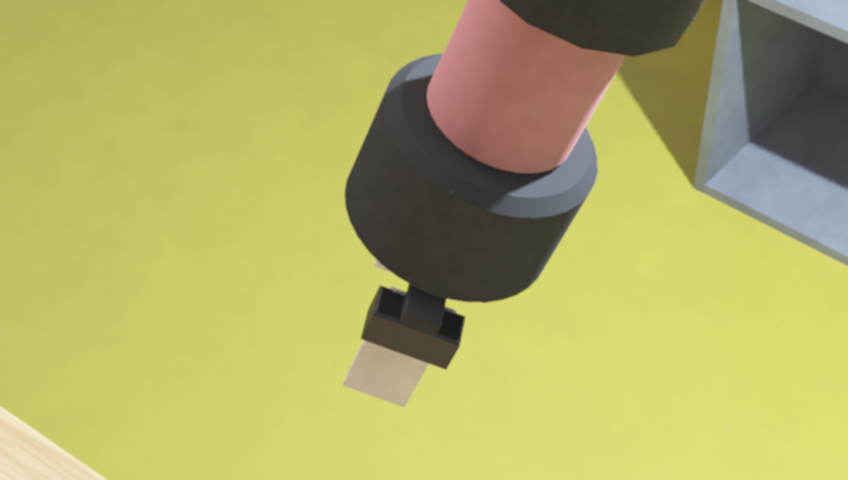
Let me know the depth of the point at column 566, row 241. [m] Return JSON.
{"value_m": 1.65}
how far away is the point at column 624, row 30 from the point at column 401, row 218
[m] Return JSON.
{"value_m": 0.10}
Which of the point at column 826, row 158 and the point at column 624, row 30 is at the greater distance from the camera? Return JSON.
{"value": "point at column 826, row 158"}
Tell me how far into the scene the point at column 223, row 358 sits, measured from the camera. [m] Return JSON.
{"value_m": 1.53}
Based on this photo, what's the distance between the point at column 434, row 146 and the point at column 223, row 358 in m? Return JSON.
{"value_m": 1.10}
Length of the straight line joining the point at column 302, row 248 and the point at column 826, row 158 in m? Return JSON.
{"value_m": 0.60}
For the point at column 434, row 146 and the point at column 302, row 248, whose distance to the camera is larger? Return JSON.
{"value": "point at column 302, row 248"}
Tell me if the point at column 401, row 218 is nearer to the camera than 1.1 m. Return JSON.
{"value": true}
